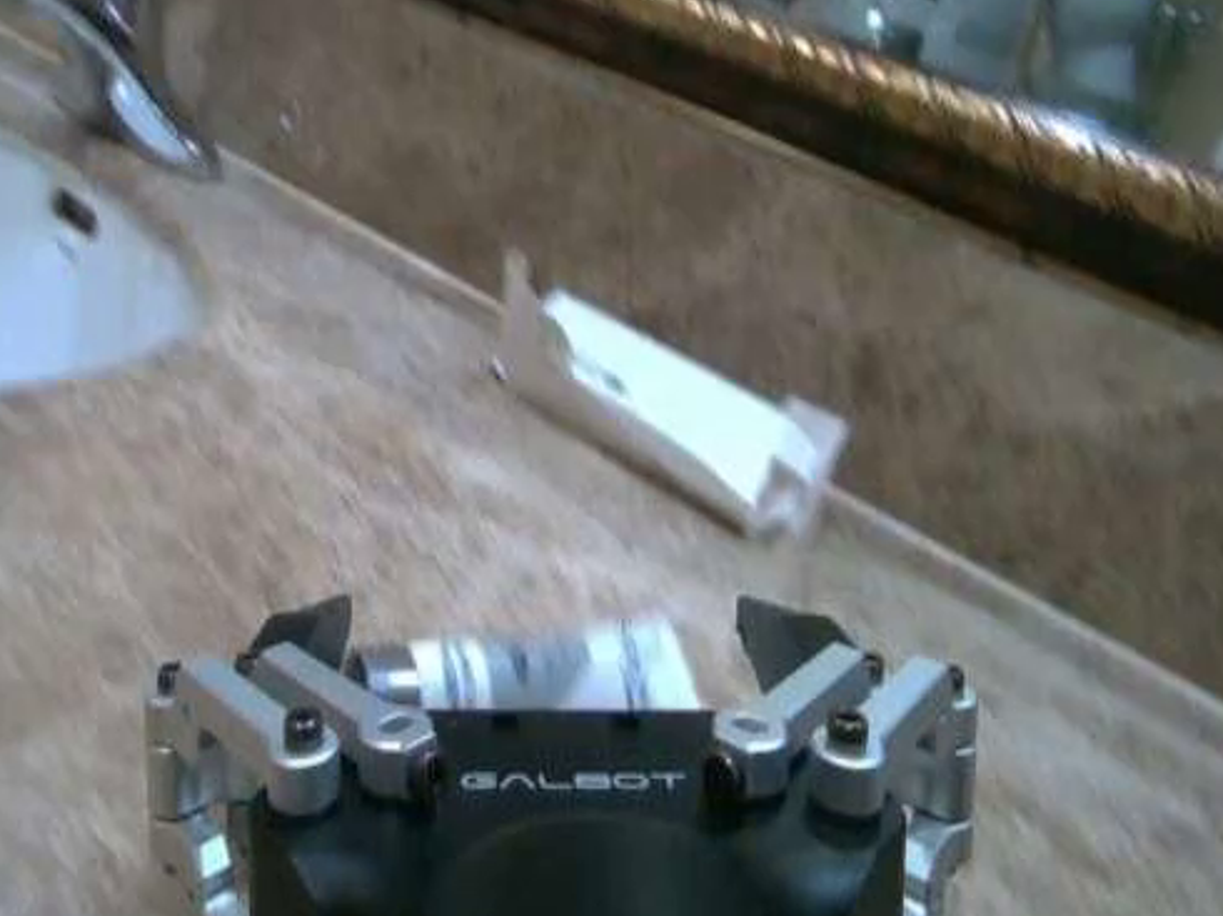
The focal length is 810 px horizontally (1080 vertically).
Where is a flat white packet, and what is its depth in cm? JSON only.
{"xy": [675, 403], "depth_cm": 40.2}
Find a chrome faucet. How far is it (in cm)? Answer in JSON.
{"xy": [98, 31], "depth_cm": 52.0}
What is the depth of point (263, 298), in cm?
42.7
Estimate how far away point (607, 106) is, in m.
0.50
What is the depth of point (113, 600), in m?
0.22
